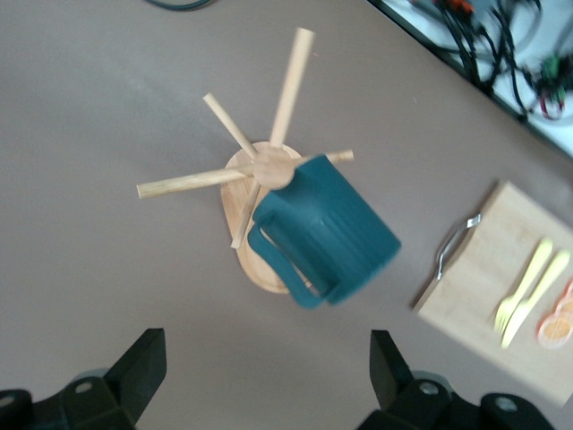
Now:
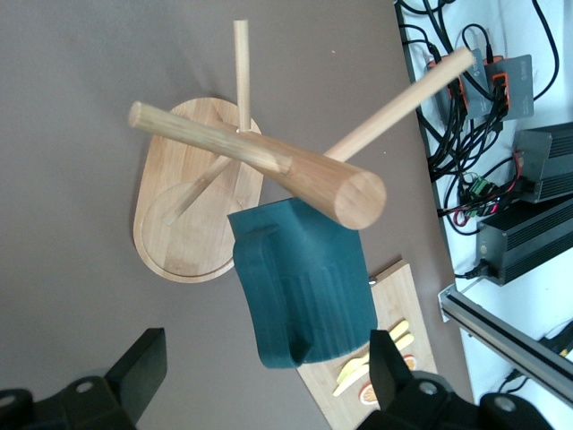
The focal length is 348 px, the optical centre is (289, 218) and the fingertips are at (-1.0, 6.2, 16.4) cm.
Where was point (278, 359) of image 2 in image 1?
[308, 301]
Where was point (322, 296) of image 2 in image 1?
[328, 244]
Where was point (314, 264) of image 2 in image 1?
[309, 223]
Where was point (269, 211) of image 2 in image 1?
[265, 204]
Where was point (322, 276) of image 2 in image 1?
[319, 228]
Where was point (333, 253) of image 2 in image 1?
[320, 209]
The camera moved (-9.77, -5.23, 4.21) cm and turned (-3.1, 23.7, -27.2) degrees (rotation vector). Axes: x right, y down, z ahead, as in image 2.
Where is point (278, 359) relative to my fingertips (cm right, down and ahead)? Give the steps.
In image 1: (308, 301)
Lens distortion: small
Without the rotation = (308, 301) rotated by (3.1, -23.7, 27.2) degrees = (124, 252)
Parallax in x = 124 - 278 = -154 px
Pixels from centre = 124 - 289 = -165 px
Depth = (focal length * move right - pixels from centre * move ahead) / parallax = (348 * (-9.77) - (-165) * 4.21) / (-154) = (-3399.96 - (-694.65)) / (-154) = -2705.31 / (-154) = 17.6 cm
Right of the camera = (x - centre x) * depth / focal length = (278 - 289) * 17.6 / 348 = -0.6 cm
Down from the camera = (y - centre y) * depth / focal length = (359 - 218) * 17.6 / 348 = 7.1 cm
From the fingertips = (right, down, depth) - fingertips = (-0.6, 7.1, 17.6) - (-1.0, 6.2, 16.4) = (0.4, 0.9, 1.2) cm
Is that point where the fingertips would close? maybe
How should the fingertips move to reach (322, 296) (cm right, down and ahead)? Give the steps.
In image 1: (328, 244)
Lens distortion: small
Without the rotation = (328, 244) rotated by (3.1, -23.7, 27.2) degrees = (174, 207)
Parallax in x = 174 - 322 = -148 px
Pixels from centre = 174 - 289 = -115 px
Depth = (focal length * move right - pixels from centre * move ahead) / parallax = (348 * (-9.77) - (-115) * 4.21) / (-148) = (-3399.96 - (-484.15)) / (-148) = -2915.81 / (-148) = 19.7 cm
Right of the camera = (x - centre x) * depth / focal length = (322 - 289) * 19.7 / 348 = 1.9 cm
Down from the camera = (y - centre y) * depth / focal length = (296 - 218) * 19.7 / 348 = 4.4 cm
From the fingertips = (right, down, depth) - fingertips = (1.9, 4.4, 19.7) - (-1.0, 6.2, 16.4) = (2.9, -1.8, 3.3) cm
Is that point where the fingertips would close? no
